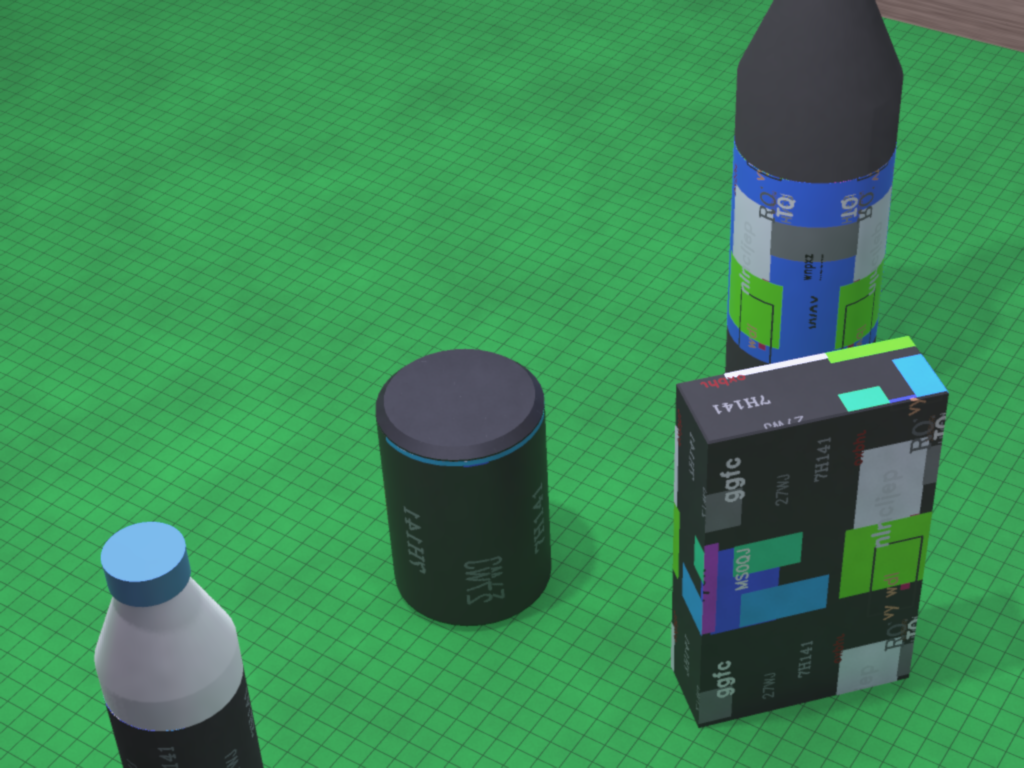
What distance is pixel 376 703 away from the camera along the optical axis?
81.8 cm

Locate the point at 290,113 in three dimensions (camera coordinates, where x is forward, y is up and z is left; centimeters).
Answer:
(120.5, 17.6, 14.4)

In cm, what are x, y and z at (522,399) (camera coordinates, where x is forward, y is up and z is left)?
(80.3, -0.7, -0.5)

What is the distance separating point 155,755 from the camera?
27.31 inches

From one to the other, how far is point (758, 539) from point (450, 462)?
0.135m

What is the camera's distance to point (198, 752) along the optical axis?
695 mm

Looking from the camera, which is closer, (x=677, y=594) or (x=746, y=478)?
(x=746, y=478)

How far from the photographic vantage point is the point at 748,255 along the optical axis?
89.6 cm

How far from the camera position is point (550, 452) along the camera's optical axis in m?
0.941

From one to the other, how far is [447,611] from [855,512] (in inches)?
7.95

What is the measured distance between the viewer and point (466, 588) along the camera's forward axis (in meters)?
0.830

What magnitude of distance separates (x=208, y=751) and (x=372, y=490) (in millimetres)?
247

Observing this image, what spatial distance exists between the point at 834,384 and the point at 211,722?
26.9 cm

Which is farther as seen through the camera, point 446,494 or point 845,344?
point 845,344

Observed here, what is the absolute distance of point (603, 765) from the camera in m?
0.787

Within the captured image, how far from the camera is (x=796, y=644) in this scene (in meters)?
0.781

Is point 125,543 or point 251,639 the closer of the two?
point 125,543
